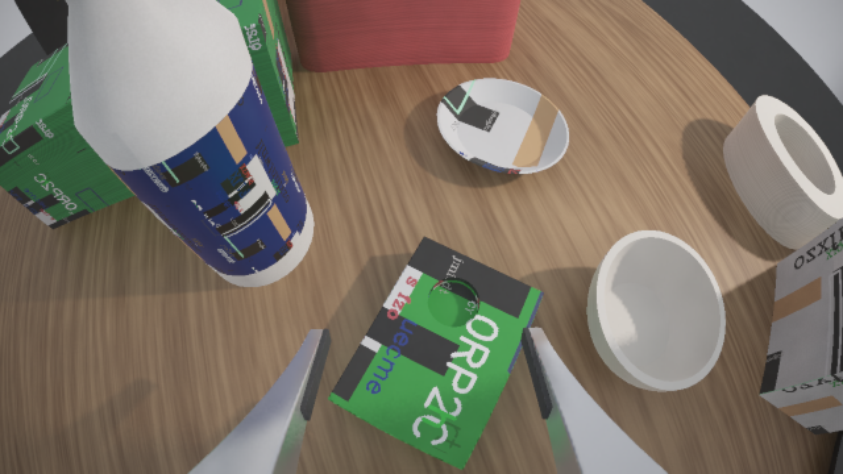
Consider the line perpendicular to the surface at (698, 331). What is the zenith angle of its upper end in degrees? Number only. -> 69
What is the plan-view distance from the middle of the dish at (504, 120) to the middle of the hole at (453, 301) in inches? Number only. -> 4
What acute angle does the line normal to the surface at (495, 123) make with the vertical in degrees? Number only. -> 0
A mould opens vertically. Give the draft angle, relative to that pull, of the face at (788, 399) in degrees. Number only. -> 0
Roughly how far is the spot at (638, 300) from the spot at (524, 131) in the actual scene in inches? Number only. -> 5
